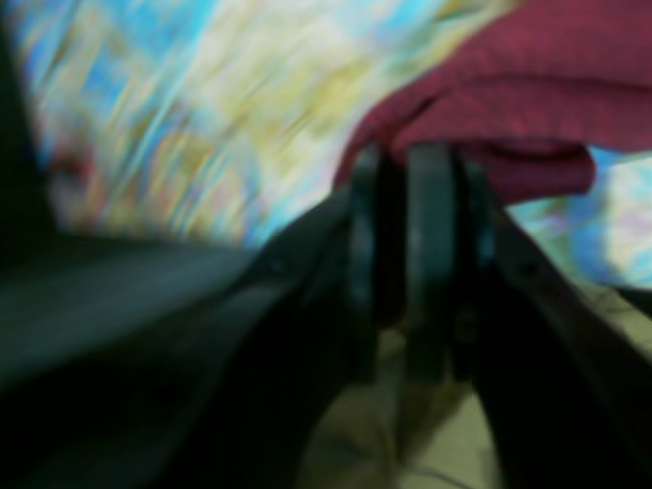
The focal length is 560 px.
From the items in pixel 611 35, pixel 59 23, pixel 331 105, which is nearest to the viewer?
pixel 611 35

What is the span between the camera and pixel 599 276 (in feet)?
0.674

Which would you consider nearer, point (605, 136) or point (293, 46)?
point (605, 136)

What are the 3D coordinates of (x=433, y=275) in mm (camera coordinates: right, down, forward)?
(19, 5, 96)

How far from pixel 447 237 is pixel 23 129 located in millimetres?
395

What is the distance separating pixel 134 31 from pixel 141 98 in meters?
0.036

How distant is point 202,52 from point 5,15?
0.176m

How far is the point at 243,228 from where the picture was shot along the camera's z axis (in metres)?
0.307

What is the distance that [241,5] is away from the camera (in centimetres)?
27.2

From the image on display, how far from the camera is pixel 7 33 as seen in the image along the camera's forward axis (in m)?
0.390

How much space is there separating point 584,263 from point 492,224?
13.9 cm

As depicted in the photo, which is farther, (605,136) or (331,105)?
(331,105)

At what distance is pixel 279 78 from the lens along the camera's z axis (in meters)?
0.270

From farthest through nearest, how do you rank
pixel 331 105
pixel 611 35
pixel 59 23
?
pixel 59 23
pixel 331 105
pixel 611 35

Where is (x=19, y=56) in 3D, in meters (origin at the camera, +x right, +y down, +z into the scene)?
(-0.193, -0.122, 0.387)

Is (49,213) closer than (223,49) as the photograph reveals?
No

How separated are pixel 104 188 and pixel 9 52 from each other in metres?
0.118

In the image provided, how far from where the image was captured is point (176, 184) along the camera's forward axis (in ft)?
1.080

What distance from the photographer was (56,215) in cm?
40.5

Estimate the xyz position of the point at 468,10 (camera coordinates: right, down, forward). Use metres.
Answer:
(0.056, -0.092, 0.208)

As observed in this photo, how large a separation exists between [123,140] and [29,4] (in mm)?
112

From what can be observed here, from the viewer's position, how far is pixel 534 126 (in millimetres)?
166

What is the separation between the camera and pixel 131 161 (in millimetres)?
346
